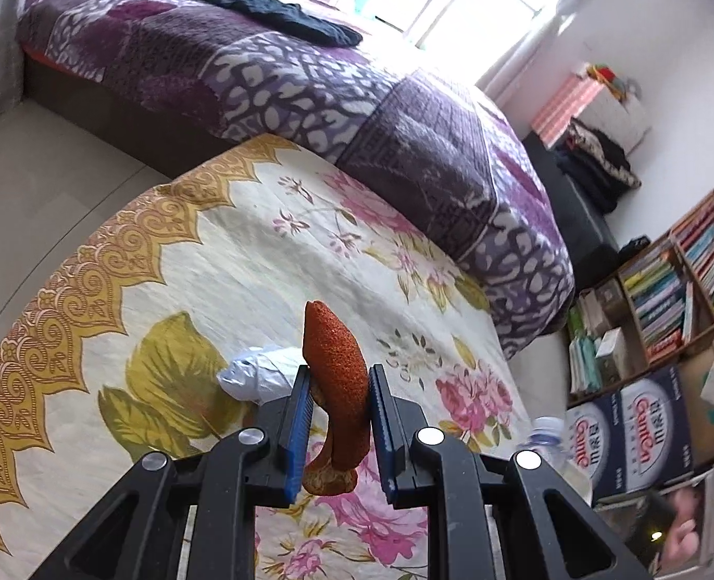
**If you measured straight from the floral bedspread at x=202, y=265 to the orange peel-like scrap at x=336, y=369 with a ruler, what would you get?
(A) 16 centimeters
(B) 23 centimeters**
(B)

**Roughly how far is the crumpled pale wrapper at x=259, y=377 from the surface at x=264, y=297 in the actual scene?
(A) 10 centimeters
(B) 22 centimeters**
(A)

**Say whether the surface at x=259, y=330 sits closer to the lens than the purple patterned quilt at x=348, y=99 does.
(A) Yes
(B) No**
(A)

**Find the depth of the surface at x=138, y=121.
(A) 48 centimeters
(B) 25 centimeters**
(A)

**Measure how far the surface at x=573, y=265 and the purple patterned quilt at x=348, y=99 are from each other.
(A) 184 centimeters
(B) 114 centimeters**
(B)

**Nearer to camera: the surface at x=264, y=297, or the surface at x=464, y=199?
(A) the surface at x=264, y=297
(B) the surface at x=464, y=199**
(A)

